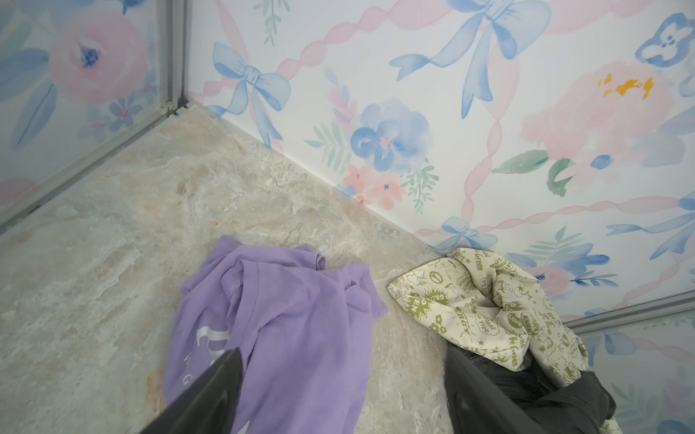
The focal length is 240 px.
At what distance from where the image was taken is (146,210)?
32.9 centimetres

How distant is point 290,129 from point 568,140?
1.655 feet

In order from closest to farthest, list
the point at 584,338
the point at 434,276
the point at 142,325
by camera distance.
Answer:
1. the point at 142,325
2. the point at 434,276
3. the point at 584,338

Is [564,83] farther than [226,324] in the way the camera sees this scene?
Yes

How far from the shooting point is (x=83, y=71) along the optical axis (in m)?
0.31

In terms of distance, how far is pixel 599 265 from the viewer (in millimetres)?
587

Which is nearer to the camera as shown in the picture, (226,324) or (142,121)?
(226,324)

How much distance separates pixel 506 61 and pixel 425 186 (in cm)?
23.3

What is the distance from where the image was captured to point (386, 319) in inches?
17.09

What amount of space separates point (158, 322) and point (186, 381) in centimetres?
8.1

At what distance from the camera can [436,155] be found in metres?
0.48

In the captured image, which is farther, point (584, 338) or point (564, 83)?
point (584, 338)

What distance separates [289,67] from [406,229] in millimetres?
422

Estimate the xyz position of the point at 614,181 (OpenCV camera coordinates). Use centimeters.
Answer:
(50.4, -7.2, 44.9)

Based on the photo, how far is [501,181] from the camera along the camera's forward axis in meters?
0.49

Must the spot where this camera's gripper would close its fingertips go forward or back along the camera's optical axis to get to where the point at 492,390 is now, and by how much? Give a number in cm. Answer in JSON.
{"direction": "back", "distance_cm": 2.4}

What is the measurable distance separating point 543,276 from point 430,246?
0.31 meters

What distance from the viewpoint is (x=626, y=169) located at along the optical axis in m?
0.43

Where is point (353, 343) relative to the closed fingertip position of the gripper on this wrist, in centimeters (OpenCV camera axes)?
(1.6, 9.7, 22.5)

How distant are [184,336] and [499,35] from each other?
0.53 metres

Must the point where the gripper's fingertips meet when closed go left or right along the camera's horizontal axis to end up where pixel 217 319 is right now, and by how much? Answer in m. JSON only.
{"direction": "left", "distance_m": 0.143}

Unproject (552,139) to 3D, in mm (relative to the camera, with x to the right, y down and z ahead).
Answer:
(366, -135, 421)

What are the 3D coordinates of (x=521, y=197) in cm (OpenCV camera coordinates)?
(37.5, -4.9, 50.7)

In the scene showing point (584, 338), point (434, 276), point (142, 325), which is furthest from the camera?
point (584, 338)

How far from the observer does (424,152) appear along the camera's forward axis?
1.563 feet

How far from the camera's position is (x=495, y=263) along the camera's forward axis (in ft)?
1.95

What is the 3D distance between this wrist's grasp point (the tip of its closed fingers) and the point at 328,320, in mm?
213
